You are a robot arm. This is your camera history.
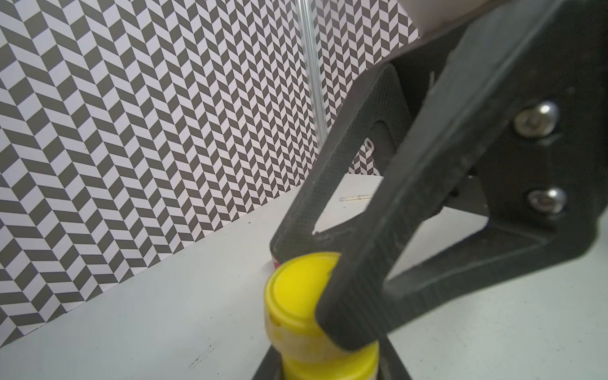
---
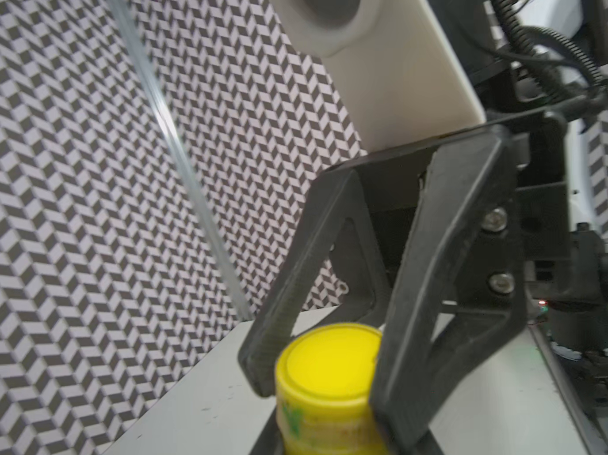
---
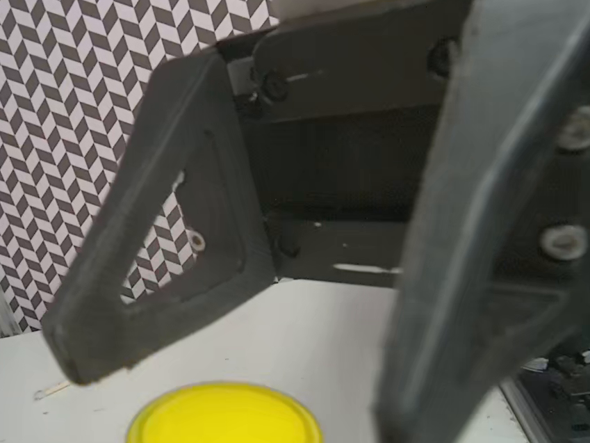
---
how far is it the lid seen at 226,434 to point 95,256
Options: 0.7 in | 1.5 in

1.5 in

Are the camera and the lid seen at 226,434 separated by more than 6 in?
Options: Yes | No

No

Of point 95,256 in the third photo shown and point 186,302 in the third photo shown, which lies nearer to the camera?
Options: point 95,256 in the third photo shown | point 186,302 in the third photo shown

point 95,256 in the third photo shown

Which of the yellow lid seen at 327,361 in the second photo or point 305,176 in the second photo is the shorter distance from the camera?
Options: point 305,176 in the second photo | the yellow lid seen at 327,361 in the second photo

the yellow lid seen at 327,361 in the second photo

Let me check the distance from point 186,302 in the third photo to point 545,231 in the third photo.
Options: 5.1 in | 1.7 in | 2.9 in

2.9 in

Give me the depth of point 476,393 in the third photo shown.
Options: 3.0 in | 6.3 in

3.0 in

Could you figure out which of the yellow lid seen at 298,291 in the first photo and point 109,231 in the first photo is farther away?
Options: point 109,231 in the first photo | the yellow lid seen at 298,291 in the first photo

point 109,231 in the first photo

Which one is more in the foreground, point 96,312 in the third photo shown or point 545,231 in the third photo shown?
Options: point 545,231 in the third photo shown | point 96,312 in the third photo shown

point 96,312 in the third photo shown

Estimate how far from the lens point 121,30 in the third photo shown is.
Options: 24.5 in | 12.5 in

24.5 in

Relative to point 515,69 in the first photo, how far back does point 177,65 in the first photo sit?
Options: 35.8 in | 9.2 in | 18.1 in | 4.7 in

18.1 in

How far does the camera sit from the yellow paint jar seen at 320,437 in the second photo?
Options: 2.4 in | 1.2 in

2.4 in

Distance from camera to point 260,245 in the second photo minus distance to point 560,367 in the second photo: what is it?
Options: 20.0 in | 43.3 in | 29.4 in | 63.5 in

20.0 in

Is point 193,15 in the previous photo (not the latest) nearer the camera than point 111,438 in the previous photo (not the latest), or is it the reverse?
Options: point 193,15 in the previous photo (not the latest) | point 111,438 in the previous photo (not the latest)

point 111,438 in the previous photo (not the latest)

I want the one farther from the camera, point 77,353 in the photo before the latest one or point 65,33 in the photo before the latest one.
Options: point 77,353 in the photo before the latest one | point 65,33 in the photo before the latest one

point 65,33 in the photo before the latest one

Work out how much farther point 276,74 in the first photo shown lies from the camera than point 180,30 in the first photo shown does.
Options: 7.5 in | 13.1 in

7.5 in

